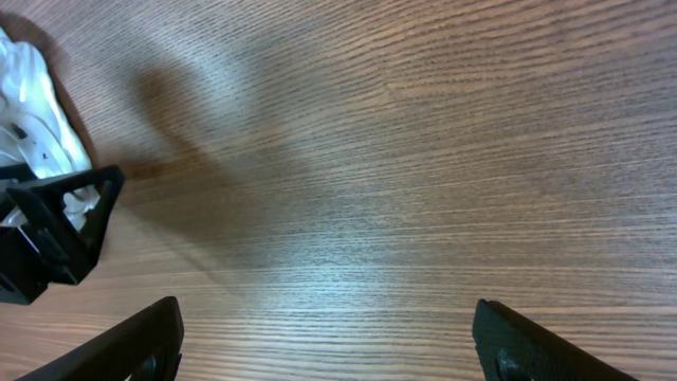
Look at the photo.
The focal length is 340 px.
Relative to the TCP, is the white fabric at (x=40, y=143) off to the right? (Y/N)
N
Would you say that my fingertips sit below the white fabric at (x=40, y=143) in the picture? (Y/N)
Y
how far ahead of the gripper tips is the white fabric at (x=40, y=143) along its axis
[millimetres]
About 194 millimetres
